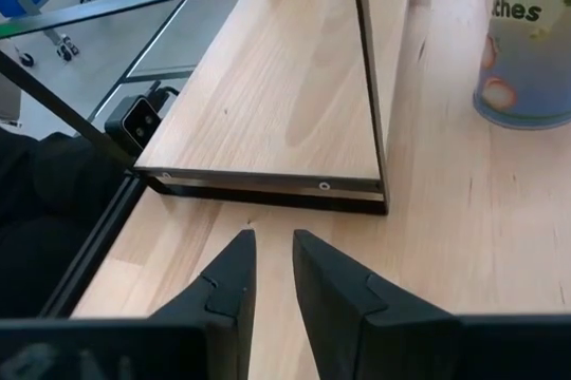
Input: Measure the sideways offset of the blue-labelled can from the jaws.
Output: 17.2 centimetres to the right
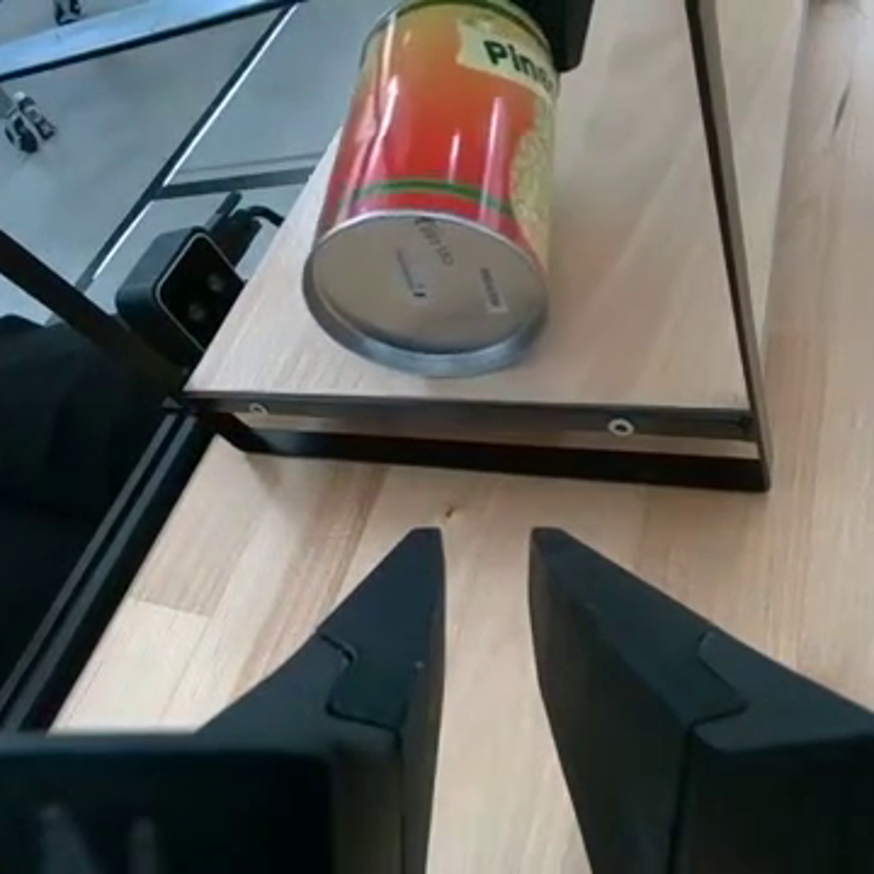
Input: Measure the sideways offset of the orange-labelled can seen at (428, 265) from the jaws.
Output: 0.9 centimetres to the left
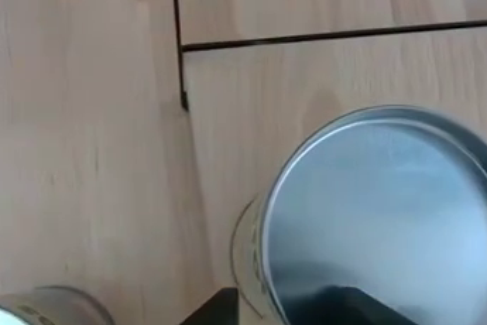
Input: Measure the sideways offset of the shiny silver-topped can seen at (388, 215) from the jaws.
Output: 2.5 centimetres to the right
